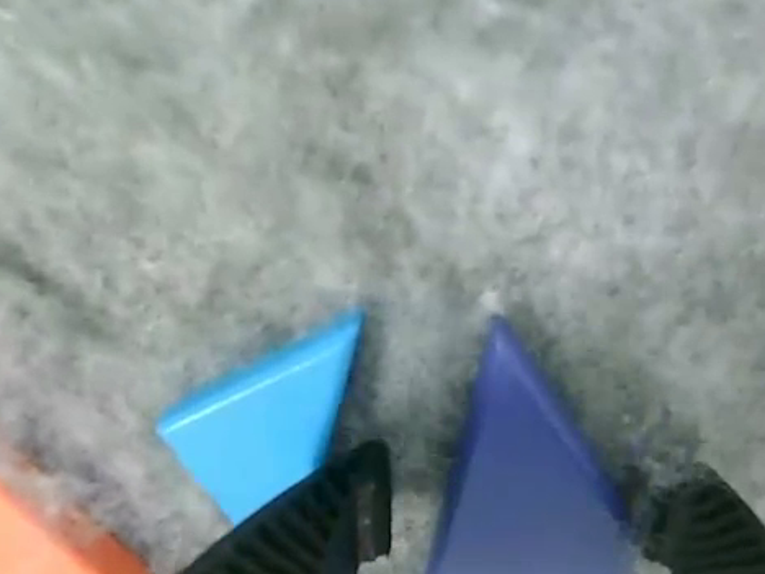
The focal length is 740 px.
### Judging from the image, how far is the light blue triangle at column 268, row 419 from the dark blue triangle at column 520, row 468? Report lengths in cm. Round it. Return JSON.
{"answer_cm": 4}

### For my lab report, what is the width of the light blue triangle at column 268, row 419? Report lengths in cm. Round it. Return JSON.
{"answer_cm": 2}

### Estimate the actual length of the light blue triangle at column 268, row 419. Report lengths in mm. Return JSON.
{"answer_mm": 30}

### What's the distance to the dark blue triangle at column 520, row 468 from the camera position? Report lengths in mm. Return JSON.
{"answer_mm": 110}

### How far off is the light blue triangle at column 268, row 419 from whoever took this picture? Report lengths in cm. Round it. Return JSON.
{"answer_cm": 10}

